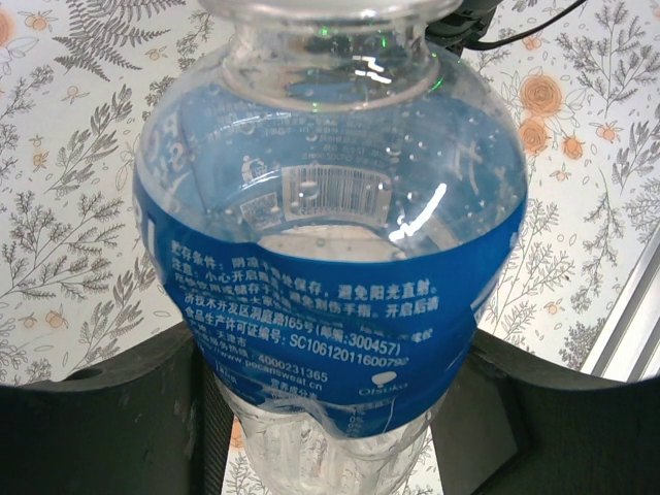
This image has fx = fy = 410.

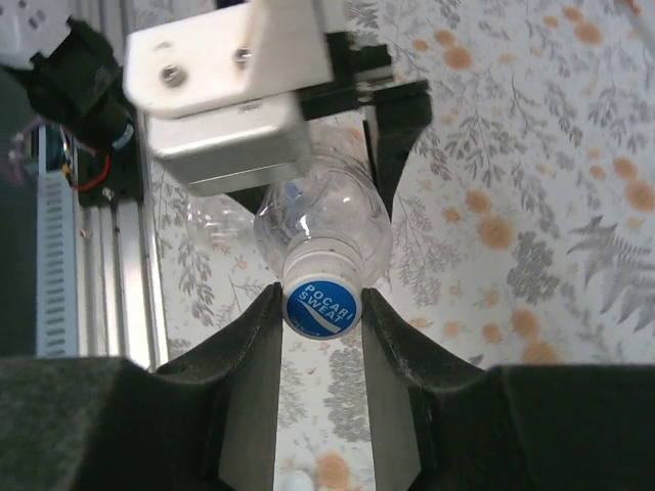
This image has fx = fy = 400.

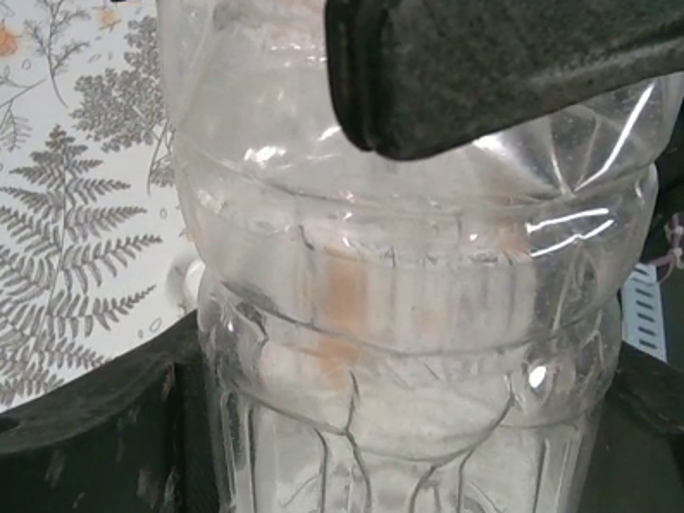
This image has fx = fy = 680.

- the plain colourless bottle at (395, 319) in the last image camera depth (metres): 0.083
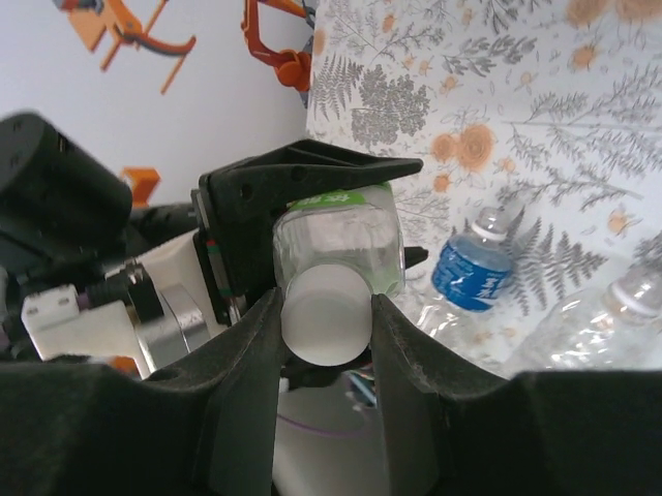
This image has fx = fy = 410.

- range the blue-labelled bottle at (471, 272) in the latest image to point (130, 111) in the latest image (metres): 0.553
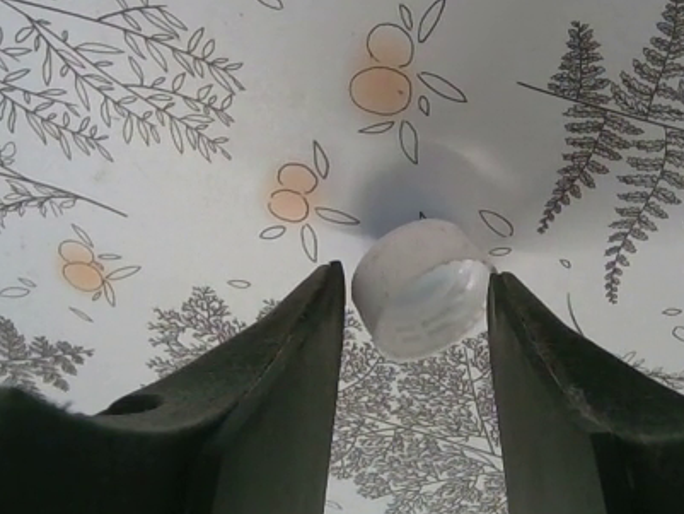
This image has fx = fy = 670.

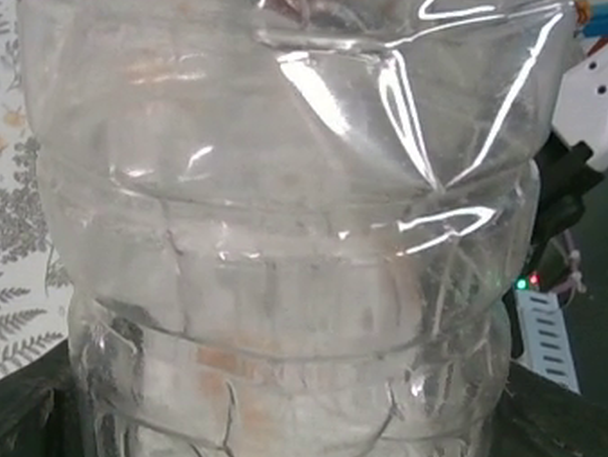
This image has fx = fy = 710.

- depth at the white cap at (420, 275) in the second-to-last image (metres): 0.144
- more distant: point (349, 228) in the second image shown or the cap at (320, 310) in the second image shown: point (349, 228) in the second image shown
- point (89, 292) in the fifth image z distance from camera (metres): 0.186
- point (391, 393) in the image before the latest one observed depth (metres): 0.193
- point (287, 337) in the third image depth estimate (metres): 0.090
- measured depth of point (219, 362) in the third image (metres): 0.101
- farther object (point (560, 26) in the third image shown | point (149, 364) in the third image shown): point (149, 364) in the third image shown
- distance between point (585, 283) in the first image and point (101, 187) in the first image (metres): 0.415
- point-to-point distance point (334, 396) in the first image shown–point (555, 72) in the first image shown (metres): 0.420
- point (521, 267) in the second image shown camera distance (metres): 0.452
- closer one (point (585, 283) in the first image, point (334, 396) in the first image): point (334, 396) in the first image
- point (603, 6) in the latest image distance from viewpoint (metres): 0.778
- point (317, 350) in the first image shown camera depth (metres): 0.052
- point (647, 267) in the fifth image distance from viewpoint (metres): 0.153
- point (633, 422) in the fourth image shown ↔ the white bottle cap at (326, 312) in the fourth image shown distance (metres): 0.104
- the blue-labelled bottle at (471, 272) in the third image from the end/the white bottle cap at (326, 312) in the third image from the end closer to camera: white bottle cap
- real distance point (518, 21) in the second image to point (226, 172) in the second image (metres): 0.639
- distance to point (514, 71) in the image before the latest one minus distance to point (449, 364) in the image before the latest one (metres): -0.053
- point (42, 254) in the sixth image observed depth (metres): 0.462
